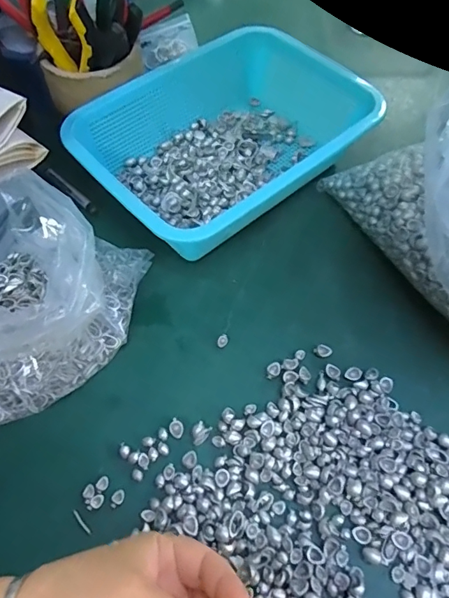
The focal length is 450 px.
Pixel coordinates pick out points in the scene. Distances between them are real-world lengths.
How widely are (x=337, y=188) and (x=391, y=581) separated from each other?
328 mm

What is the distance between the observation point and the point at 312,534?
29.7 cm

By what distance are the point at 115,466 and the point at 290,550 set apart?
5.21 inches

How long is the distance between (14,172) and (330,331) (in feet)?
0.94

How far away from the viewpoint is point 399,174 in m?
0.39

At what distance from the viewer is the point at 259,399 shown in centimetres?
34.7

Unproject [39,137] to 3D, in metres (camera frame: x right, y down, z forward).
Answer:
(-0.200, -0.175, 0.483)

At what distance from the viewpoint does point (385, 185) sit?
0.40 meters

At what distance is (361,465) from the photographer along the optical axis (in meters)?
0.32

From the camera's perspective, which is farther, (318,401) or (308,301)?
(308,301)

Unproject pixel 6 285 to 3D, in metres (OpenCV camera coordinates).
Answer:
(-0.170, -0.011, 0.348)

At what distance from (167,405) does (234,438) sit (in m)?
0.06

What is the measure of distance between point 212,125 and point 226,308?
0.22m

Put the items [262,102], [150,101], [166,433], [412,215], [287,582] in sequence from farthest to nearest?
[262,102], [150,101], [412,215], [166,433], [287,582]

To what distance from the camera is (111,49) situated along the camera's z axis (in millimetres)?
399

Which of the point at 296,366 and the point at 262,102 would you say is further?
the point at 262,102

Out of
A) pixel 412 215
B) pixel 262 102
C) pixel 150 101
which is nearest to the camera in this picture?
pixel 412 215

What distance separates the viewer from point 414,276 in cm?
36.7

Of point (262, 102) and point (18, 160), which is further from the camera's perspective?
point (262, 102)

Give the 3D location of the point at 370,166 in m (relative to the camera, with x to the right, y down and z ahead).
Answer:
(0.138, -0.125, 0.421)

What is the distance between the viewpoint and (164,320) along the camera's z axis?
385 mm

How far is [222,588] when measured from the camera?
219 millimetres

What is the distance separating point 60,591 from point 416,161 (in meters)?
0.40
